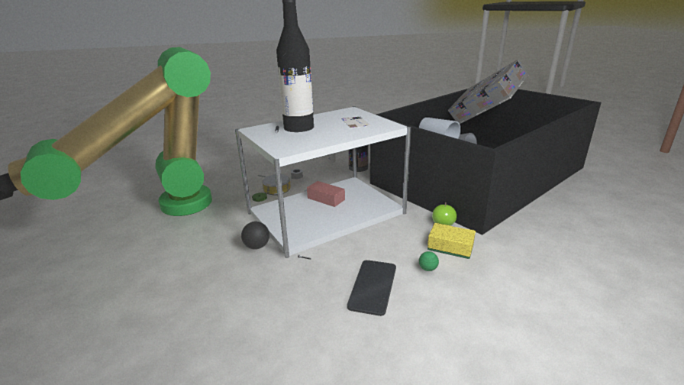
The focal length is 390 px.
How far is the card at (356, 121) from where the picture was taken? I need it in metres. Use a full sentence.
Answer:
The card at (356, 121) appears at a camera distance of 1.018 m.
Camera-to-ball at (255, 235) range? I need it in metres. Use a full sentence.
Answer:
The camera is separated from the ball at (255, 235) by 0.908 m.
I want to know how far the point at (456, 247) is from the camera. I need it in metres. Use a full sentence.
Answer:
Seen from the camera, the point at (456, 247) lies at a depth of 0.890 m.
